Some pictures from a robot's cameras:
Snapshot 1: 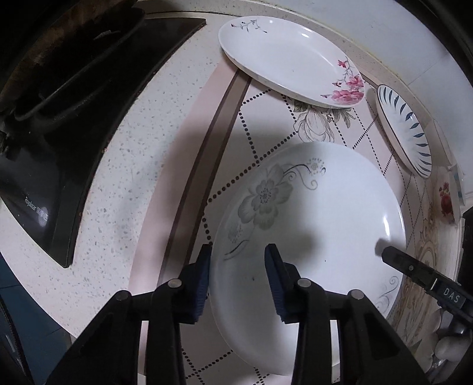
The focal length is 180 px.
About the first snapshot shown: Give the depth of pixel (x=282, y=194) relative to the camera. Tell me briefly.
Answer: Roughly 5.6 in from the viewpoint.
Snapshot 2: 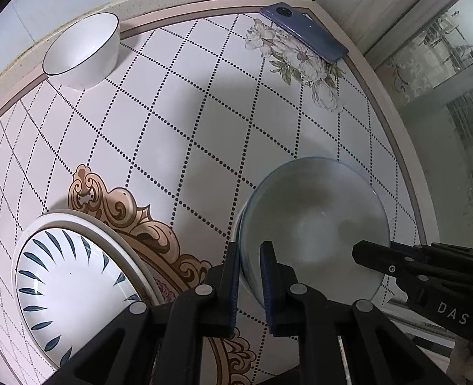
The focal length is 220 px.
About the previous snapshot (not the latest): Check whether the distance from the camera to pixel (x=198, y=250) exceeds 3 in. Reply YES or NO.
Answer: YES
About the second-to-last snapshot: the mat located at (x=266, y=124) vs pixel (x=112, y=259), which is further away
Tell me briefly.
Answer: The mat located at (x=266, y=124) is deeper.
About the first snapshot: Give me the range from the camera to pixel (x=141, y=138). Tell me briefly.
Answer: That's 6.3 in.
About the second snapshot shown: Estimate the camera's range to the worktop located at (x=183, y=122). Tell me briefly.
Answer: Close to 8.5 in.
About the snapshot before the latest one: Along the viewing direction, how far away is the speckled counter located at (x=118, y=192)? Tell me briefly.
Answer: It's about 5.7 in away.
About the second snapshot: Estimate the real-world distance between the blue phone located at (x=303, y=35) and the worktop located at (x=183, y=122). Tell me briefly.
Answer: Around 9.4 in.
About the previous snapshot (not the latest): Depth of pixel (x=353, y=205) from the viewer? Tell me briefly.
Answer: Somewhere near 6.4 in.
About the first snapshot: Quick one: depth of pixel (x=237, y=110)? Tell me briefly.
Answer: The depth is 7.1 in.
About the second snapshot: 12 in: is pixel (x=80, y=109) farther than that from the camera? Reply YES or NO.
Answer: NO
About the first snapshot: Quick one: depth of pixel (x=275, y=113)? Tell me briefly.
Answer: Around 7.4 in.
